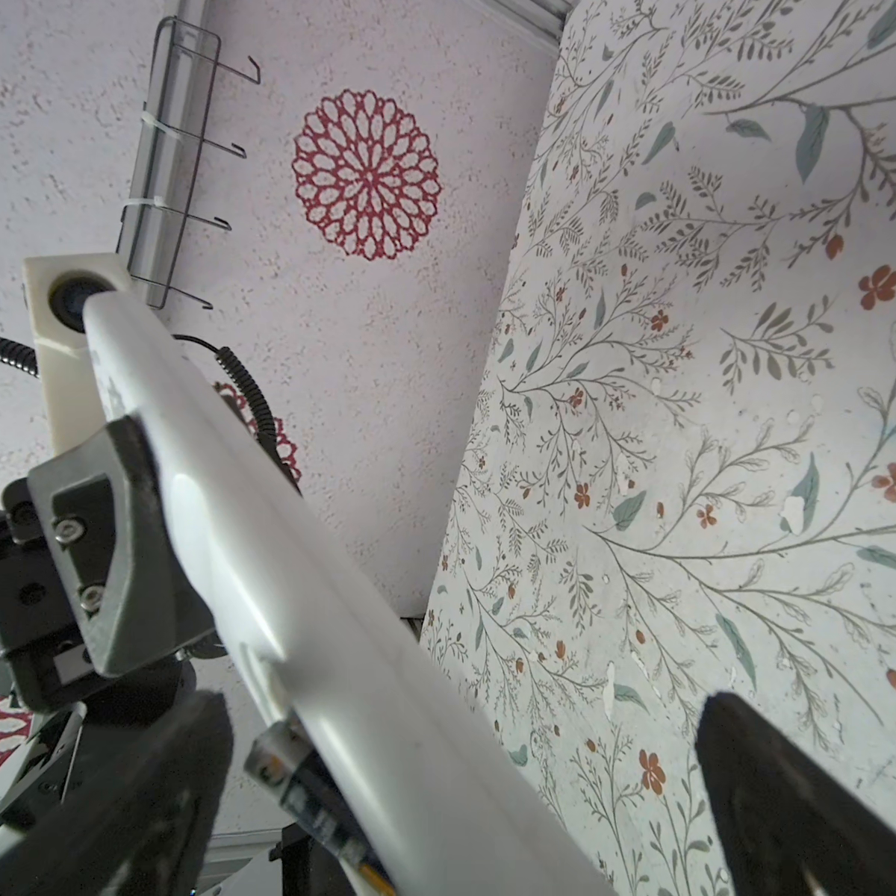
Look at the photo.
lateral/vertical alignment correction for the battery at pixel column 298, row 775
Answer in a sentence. Move the gripper 1.1 in left and 0.1 in down.
